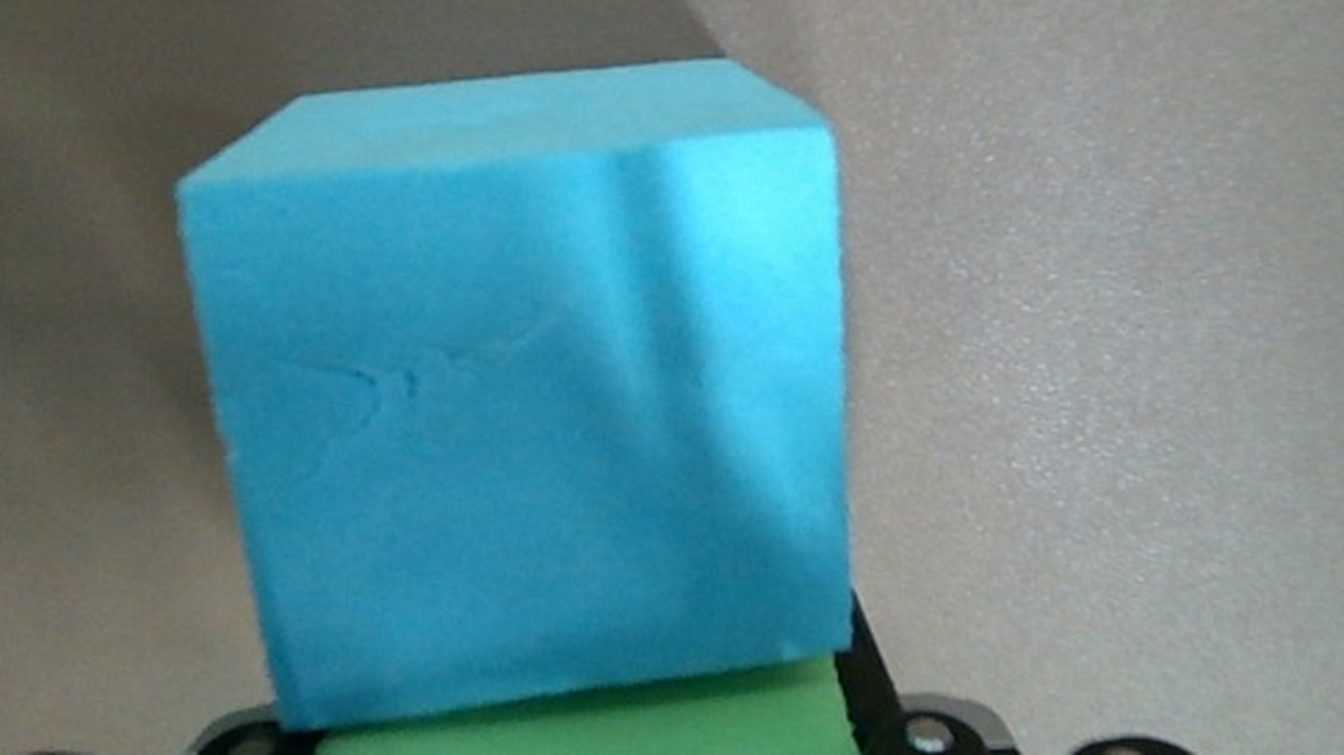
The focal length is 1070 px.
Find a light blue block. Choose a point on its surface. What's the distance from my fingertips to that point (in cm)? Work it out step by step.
Where the fingertips would meet: at (618, 629), depth ≈ 16.4 cm
Light blue block: at (521, 319), depth ≈ 10.2 cm
Forward = object depth - fingertip depth = 10.2 - 16.4 = -6.2 cm
Right of the fingertips ≈ -0.5 cm
Down from the fingertips ≈ -5.2 cm
Straight-line distance = √(forward² + right² + down²) = √((-6.2)² + (-0.5)² + (-5.2)²) = 8.1 cm
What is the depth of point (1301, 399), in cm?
17.3
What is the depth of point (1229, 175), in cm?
16.3
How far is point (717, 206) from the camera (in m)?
0.102
